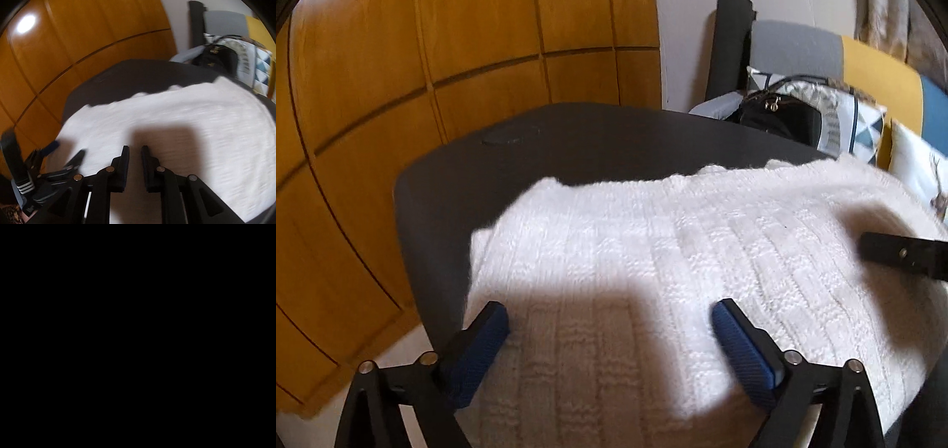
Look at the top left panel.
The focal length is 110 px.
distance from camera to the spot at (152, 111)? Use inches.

The depth is 7.0 inches.

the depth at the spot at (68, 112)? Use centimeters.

Its depth is about 44.8 centimeters.

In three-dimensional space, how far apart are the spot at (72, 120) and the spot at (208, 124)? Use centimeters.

The distance is about 29.7 centimeters.

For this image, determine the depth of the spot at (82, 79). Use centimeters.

Roughly 71.7 centimeters from the viewpoint.

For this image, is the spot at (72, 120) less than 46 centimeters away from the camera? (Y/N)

Y

